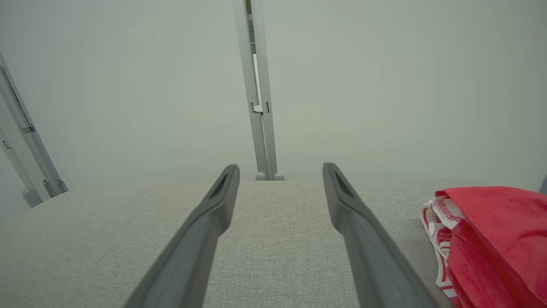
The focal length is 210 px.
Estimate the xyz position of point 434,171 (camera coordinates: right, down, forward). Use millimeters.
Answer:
(538, 64, 693)

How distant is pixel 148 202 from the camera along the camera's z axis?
434 millimetres

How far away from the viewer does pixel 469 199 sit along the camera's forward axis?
0.215 m

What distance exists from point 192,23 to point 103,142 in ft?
2.019

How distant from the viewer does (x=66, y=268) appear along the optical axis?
0.286 metres

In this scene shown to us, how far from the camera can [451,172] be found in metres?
0.686

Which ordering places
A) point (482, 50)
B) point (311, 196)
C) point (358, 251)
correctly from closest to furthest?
point (358, 251), point (311, 196), point (482, 50)

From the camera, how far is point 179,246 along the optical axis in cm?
6.8

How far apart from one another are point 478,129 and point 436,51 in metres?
0.280

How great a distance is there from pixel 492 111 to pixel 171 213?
0.901 m

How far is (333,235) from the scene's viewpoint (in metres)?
0.299

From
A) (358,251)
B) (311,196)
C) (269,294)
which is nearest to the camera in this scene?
(358,251)

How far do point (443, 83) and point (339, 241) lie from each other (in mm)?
603

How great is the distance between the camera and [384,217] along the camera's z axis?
32.6 centimetres

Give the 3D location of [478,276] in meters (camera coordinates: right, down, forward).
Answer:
(0.181, 0.110, 0.177)

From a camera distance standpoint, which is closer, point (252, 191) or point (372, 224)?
point (372, 224)

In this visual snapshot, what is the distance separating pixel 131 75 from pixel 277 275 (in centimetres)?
81.3

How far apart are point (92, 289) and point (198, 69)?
626 millimetres

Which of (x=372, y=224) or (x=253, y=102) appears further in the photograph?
(x=253, y=102)

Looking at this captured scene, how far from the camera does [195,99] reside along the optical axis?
0.732 m

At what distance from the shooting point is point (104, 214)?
1.339 feet

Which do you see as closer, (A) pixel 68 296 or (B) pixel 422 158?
(A) pixel 68 296

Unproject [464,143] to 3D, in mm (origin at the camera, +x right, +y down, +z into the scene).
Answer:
(603, -26, 648)
